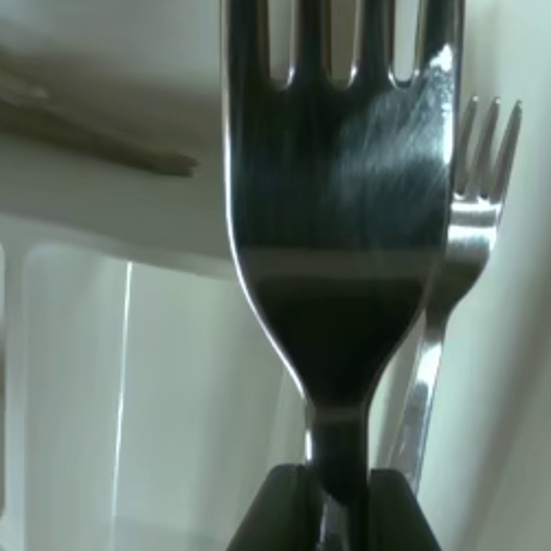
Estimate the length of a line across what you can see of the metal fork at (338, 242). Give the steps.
Physical span ≈ 2.7 cm
Edges: (231, 242), (444, 242)
Span in pixels = 444 - 231 = 213 px
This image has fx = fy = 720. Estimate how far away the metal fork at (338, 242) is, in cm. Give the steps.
Depth = focal length * physical span / span in pixels = 720 * 2.7 / 213 = 9.1 cm
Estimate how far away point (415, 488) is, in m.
0.246
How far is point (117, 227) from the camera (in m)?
0.178
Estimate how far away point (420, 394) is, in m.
0.232
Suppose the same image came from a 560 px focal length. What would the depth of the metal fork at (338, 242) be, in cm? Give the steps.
Depth = focal length * physical span / span in pixels = 560 * 2.7 / 213 = 7.1 cm
